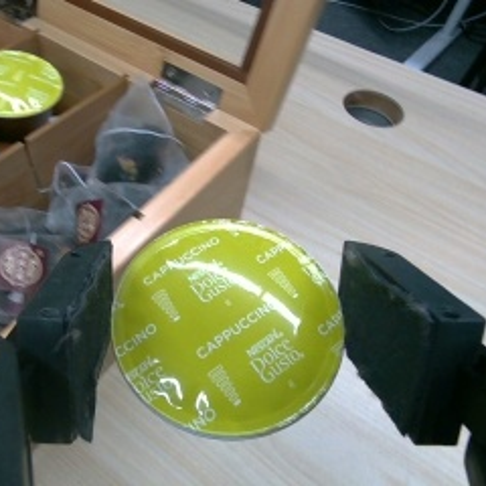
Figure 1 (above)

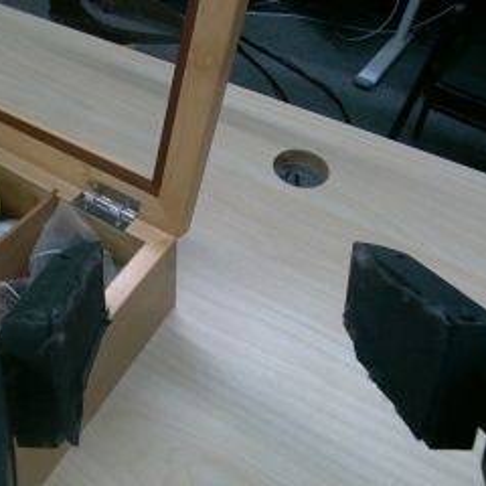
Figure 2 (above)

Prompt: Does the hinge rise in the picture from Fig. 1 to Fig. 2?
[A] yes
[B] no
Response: [B] no

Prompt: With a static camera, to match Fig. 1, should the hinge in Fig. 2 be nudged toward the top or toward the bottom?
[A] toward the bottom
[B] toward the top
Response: [B] toward the top

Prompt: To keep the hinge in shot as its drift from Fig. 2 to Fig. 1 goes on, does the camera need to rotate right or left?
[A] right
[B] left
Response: [A] right

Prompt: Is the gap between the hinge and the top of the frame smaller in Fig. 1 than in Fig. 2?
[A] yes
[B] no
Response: [A] yes

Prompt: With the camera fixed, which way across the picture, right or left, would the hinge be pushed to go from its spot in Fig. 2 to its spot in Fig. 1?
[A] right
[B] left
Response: [A] right

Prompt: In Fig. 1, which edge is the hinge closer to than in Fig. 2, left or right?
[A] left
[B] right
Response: [B] right

